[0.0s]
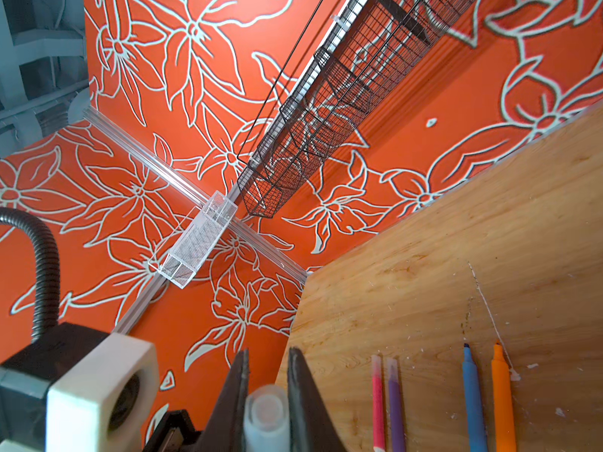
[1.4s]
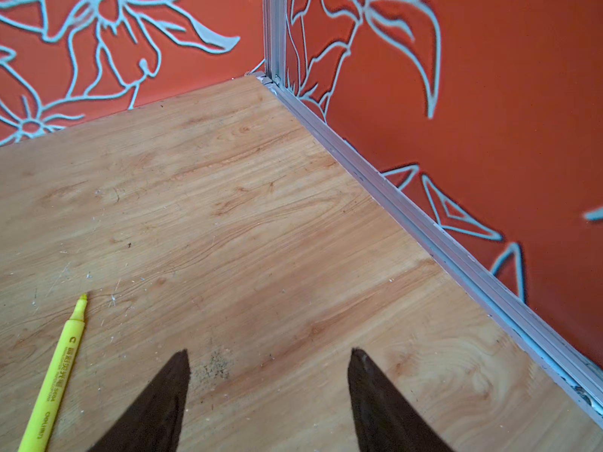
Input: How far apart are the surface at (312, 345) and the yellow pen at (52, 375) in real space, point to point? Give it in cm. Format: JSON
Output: {"answer_cm": 21.2}
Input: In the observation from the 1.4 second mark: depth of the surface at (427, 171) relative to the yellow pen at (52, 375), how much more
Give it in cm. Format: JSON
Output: {"answer_cm": 17.5}
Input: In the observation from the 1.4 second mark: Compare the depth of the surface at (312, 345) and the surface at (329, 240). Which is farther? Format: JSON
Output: {"answer": "surface at (329, 240)"}
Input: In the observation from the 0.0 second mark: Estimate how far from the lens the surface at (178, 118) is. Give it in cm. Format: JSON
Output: {"answer_cm": 69.5}
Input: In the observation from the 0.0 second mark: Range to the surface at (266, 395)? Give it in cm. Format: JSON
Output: {"answer_cm": 7.6}
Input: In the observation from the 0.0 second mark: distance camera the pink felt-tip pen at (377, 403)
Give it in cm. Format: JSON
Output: {"answer_cm": 42.3}
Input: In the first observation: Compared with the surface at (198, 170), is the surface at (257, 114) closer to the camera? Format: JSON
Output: {"answer": true}
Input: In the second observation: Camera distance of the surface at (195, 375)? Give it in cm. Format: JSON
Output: {"answer_cm": 20.4}
